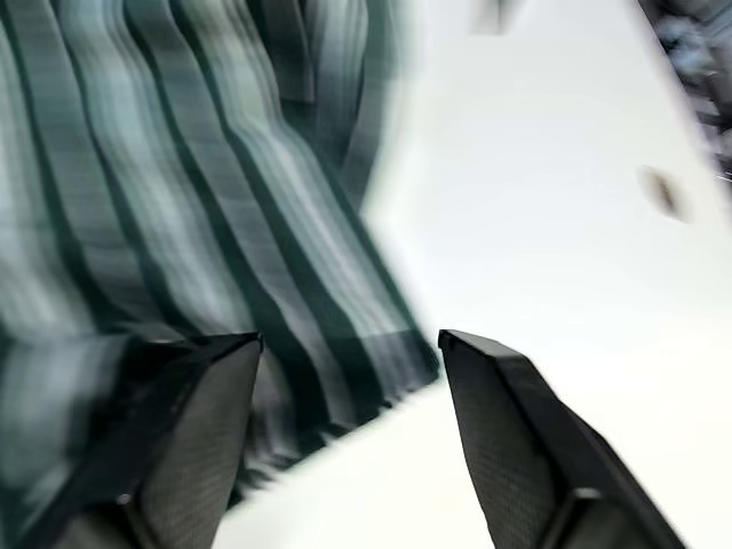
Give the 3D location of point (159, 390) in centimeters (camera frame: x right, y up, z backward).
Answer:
(-3.7, -1.7, -6.3)

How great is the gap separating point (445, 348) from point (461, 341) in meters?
0.012

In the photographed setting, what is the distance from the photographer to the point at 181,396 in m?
0.063

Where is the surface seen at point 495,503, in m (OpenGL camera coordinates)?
(0.027, -0.041, -0.070)

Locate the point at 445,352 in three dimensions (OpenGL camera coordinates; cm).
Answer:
(2.4, -1.6, -10.1)

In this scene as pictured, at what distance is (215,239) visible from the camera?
125 mm

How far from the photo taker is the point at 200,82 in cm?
14.5

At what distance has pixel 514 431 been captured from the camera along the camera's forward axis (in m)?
0.063

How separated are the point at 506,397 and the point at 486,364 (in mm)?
10

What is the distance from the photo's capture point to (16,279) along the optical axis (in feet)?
0.361

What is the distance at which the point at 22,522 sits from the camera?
9.6cm

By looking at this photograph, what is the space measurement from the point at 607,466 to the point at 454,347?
43 millimetres

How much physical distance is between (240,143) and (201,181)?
0.077ft

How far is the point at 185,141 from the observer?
136mm

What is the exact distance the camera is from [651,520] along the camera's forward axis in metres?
0.051

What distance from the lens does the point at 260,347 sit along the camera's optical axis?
0.313 ft
